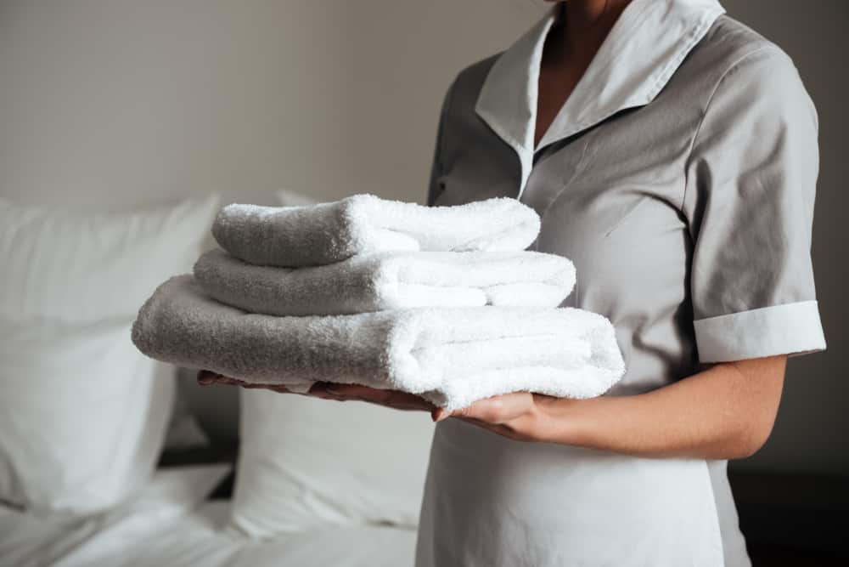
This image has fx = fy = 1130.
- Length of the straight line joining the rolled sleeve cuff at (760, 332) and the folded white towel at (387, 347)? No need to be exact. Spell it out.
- Thirty-six centimetres.
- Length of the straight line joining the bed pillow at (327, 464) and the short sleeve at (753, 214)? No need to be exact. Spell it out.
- Eighty-four centimetres.
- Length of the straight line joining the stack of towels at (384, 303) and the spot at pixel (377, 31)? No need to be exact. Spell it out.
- One hundred ten centimetres.
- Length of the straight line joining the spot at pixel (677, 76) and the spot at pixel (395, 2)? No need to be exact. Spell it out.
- Eighty-four centimetres.
